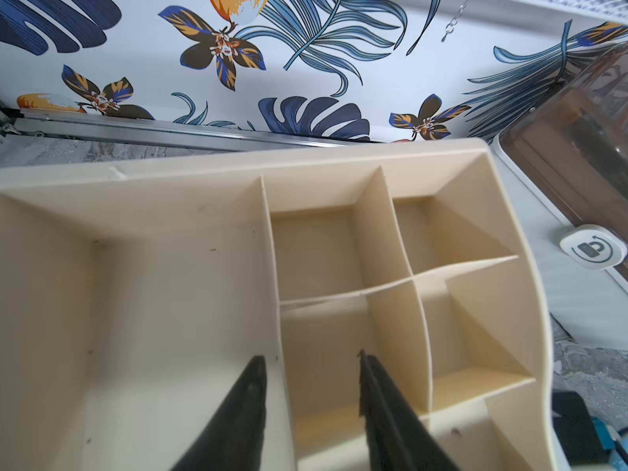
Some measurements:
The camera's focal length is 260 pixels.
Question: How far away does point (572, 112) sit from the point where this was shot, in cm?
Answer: approx. 28.7 cm

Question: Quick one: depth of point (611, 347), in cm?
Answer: approx. 37.5 cm

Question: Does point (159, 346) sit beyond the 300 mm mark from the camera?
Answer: no

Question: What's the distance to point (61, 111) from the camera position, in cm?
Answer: approx. 40.8 cm

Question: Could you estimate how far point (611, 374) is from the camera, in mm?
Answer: approx. 419 mm

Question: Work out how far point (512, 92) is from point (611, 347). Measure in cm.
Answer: approx. 37.4 cm

